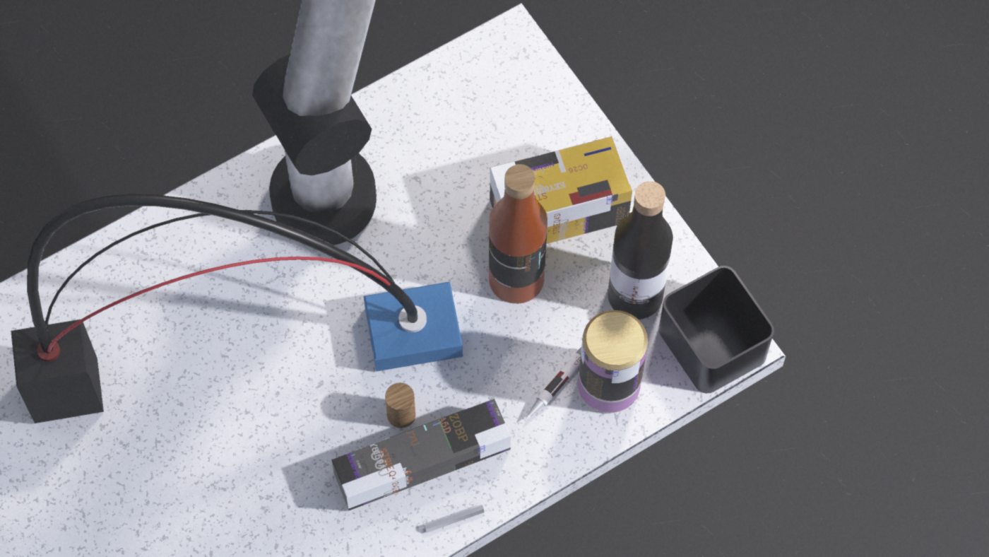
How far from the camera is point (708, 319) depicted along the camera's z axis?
7.791 feet

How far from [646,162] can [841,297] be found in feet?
1.141

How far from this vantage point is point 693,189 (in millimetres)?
3238

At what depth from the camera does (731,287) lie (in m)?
2.357

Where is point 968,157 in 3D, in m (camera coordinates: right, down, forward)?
(0.695, -0.177, 3.262)

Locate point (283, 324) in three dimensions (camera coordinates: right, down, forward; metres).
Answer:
(-0.225, 0.049, 2.374)

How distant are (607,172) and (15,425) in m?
0.676

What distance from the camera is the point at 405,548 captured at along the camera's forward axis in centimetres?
226.6

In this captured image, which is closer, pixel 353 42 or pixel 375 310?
pixel 353 42

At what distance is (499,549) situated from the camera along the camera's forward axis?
3.000m

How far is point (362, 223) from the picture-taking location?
240.5 centimetres

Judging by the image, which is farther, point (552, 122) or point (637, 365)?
point (552, 122)

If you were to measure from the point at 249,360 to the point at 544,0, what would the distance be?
1.190m

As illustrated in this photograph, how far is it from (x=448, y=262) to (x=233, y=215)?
34.0cm

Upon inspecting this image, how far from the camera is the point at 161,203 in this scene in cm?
211.3

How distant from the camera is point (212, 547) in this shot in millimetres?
2266

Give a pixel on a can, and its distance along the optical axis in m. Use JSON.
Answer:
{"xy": [612, 360], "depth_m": 2.224}

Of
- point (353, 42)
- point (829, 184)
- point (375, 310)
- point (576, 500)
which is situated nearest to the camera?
point (353, 42)

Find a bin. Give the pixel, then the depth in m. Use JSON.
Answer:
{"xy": [715, 329], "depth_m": 2.370}
